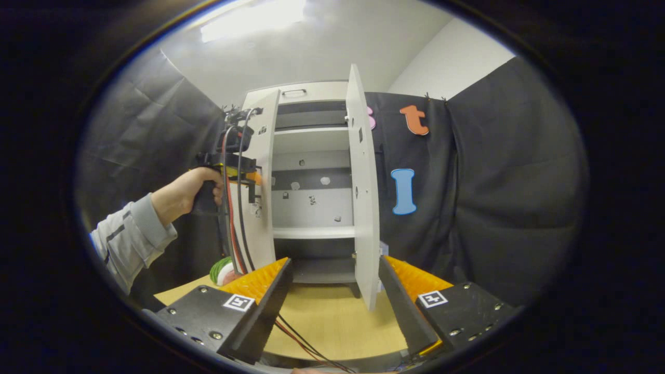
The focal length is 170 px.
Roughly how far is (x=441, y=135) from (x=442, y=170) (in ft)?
0.837

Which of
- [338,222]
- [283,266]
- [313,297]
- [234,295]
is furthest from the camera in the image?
[338,222]

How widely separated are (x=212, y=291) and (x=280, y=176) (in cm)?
73.3

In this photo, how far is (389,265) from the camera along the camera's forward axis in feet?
0.420

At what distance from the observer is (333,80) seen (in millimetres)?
571

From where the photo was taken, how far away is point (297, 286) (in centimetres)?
61.3

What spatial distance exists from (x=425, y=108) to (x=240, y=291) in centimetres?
117.6

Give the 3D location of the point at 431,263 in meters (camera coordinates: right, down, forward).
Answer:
(0.573, 0.476, 0.765)

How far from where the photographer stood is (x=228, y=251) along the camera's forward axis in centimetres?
62.3

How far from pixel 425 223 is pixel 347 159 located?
1.780 ft

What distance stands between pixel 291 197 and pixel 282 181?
0.322ft

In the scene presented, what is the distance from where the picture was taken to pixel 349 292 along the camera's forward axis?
1.831 feet

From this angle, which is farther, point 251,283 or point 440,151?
point 440,151

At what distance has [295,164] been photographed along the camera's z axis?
769 mm

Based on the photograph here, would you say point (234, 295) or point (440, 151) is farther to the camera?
point (440, 151)

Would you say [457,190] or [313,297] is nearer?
[313,297]

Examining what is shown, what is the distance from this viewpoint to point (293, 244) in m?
0.751

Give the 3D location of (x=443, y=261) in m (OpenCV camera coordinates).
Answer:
(0.671, 0.485, 0.773)

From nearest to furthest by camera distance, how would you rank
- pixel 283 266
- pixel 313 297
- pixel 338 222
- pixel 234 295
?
pixel 234 295, pixel 283 266, pixel 313 297, pixel 338 222

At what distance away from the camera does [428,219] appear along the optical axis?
74.6cm

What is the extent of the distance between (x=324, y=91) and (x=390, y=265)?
2.277 ft

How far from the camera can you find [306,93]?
1.836ft

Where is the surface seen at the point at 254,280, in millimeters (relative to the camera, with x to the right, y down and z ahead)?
(-59, 76, 97)
